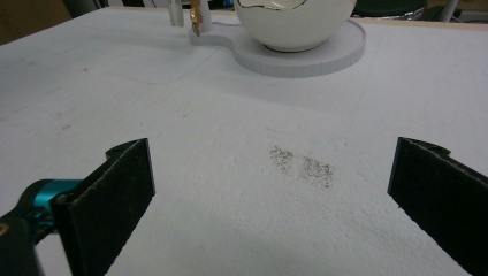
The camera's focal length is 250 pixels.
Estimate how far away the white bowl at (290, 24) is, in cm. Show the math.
Real span ≈ 10.4 cm
Edges: (243, 25), (340, 25)
Span in pixels = 340 - 243 = 97 px
Depth = focal length × real span / span in pixels = 250 × 10.4 / 97 = 26.8 cm
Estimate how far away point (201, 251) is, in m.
0.147
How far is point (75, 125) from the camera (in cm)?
25.9
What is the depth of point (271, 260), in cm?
13.9
